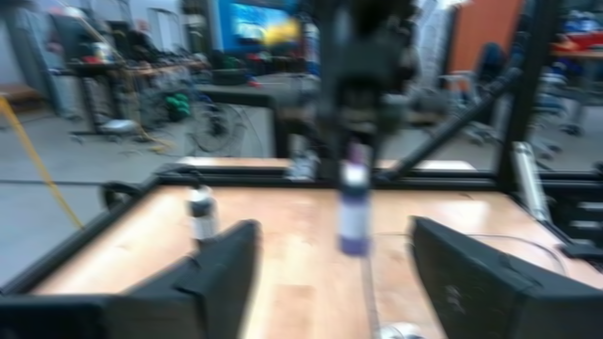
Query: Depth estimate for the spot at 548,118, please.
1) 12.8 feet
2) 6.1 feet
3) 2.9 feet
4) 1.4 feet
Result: 1) 12.8 feet
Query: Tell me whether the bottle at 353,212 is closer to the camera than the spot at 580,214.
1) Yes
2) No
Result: 1) Yes
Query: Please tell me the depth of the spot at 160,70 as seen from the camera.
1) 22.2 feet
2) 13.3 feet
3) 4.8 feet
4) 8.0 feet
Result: 2) 13.3 feet
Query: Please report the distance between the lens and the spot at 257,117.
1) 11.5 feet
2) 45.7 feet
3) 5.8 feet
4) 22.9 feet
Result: 1) 11.5 feet
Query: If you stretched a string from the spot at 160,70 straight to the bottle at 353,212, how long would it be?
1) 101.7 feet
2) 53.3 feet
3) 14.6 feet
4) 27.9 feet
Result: 3) 14.6 feet
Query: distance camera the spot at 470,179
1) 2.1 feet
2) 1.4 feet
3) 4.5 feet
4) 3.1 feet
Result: 1) 2.1 feet
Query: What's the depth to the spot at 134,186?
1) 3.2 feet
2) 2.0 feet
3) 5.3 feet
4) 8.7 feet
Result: 2) 2.0 feet
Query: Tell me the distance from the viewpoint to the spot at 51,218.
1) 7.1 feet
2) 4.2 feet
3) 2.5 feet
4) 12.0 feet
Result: 1) 7.1 feet
